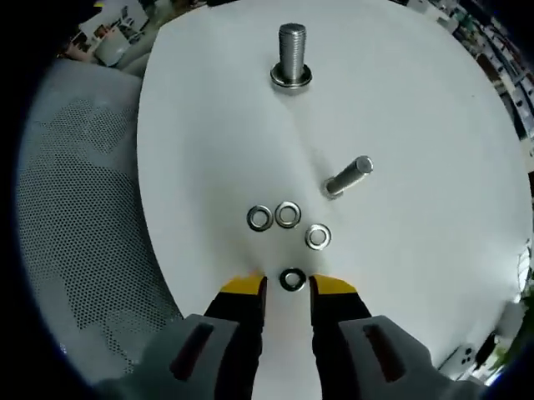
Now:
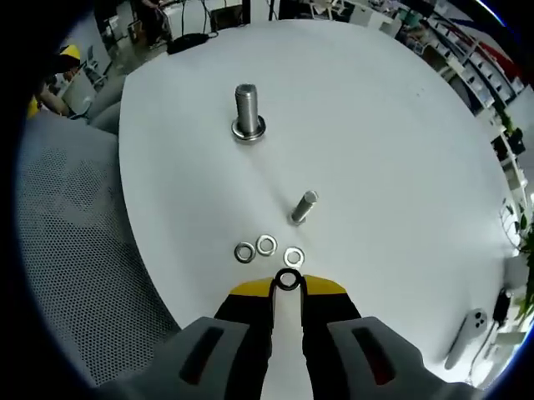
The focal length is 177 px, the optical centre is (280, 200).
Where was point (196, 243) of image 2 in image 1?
[206, 198]
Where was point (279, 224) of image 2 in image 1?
[310, 193]
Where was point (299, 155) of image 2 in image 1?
[347, 117]
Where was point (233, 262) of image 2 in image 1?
[244, 227]
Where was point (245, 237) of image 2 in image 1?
[265, 200]
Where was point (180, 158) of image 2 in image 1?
[206, 101]
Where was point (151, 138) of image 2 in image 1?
[178, 80]
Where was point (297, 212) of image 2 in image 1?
[337, 183]
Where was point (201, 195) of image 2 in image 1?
[222, 143]
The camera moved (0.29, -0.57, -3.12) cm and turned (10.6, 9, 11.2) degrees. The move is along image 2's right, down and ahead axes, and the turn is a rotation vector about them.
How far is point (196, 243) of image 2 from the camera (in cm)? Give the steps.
Match in image 1: (206, 198)
Lens distortion: too large to triangulate
Depth ≈ 15.3 cm
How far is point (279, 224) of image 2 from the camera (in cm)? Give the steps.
Match in image 1: (310, 193)
Lens distortion: small
Corrected for the turn = (310, 193) rotated by (-10.6, -9, -11.2) degrees = (283, 223)
Parallax in x = 283 - 279 = 4 px, too small to triangulate
Depth ≈ 16.6 cm
